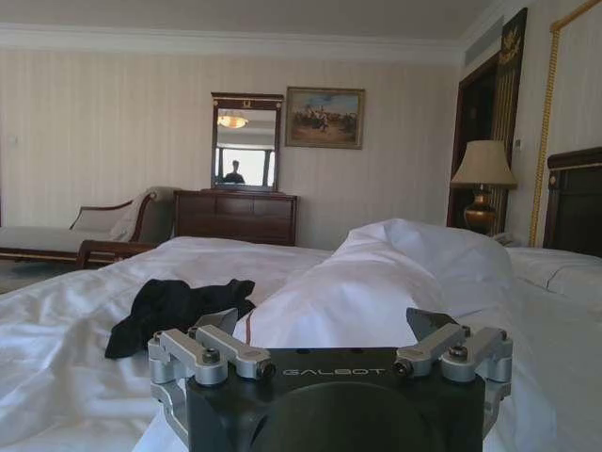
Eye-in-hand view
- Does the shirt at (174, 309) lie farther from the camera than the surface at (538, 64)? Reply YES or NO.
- NO
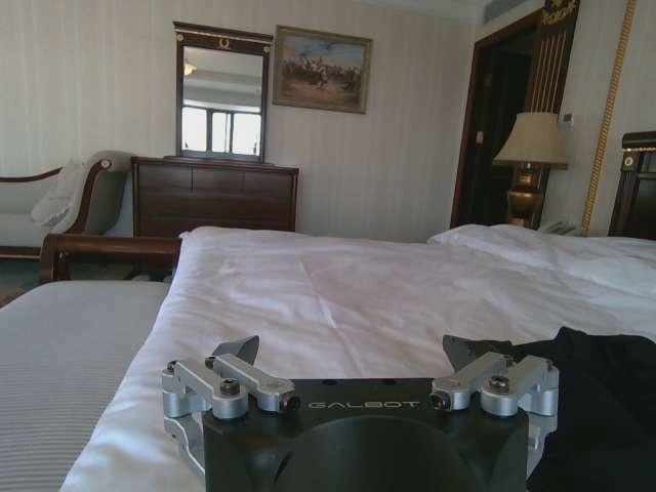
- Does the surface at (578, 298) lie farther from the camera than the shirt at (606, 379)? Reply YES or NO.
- YES
